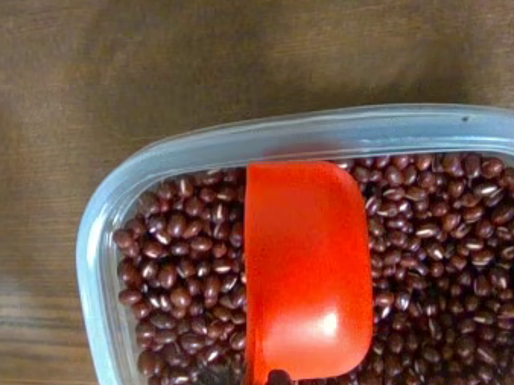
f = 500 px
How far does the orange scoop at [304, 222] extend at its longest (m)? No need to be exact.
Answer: 0.05 metres end to end.
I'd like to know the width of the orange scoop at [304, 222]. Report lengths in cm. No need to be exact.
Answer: Around 3 centimetres, I'd say.
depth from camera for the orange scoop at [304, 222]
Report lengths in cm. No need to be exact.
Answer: The camera is 11 centimetres from the orange scoop at [304, 222].
